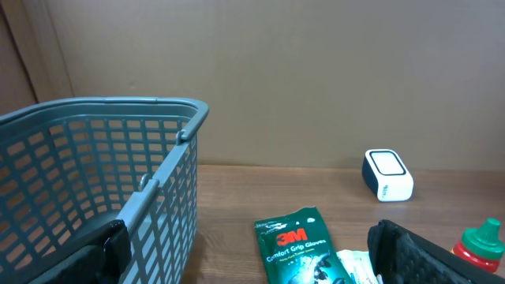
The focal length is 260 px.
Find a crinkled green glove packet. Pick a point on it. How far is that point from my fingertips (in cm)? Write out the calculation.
Where the fingertips would meet: at (250, 233), depth ≈ 9.5 cm
Crinkled green glove packet: at (297, 251), depth ≈ 45.4 cm
Ahead = object depth - fingertip depth = 45.4 - 9.5 = 35.9 cm
Right of the fingertips ≈ 7.9 cm
Down from the fingertips ≈ 16.0 cm
Straight-line distance = sqrt(ahead^2 + right^2 + down^2) = sqrt(35.9^2 + 7.9^2 + 16.0^2) = 40.1 cm
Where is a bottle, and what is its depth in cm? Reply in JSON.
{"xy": [479, 248], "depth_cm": 31.8}
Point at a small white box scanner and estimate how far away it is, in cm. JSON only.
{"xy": [387, 174], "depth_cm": 62.4}
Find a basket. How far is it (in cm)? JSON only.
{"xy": [88, 146], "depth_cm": 50.5}
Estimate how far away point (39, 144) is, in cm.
42.0
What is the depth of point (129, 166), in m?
0.529
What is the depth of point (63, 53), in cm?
69.1
